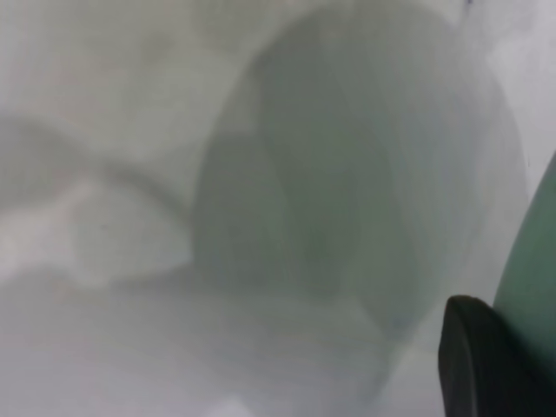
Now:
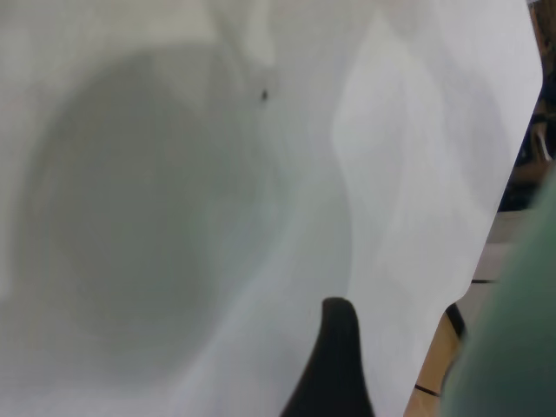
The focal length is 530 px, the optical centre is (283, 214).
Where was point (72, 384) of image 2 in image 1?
[275, 287]
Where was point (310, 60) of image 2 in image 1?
out of view
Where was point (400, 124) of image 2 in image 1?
out of view
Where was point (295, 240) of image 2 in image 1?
[485, 166]
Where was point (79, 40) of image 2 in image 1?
out of view
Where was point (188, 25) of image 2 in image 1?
out of view
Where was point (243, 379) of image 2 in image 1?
[425, 304]
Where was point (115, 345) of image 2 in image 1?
[313, 255]
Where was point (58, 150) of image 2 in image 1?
[270, 55]
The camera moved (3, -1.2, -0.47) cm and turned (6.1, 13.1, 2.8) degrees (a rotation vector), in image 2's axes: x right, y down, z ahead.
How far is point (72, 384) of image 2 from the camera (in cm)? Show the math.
Same point in image 1: (275, 287)
Lens distortion: small
Without the rotation = (275, 287) rotated by (-6.1, -13.1, -2.8) degrees = (155, 352)
Disparity in x = 155 - 72 = 83 px
Pixels from centre = 155 - 283 = -128 px
Depth = (focal length · move right - pixels from centre · move ahead) / disparity = (530 · 3 - (-128) · (-0.47)) / 83 = (1590 - 60.16) / 83 = 1529.84 / 83 = 18.4 cm
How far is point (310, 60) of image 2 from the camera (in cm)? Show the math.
Same point in image 1: out of view, so can't triangulate
Depth ≈ 31.0 cm
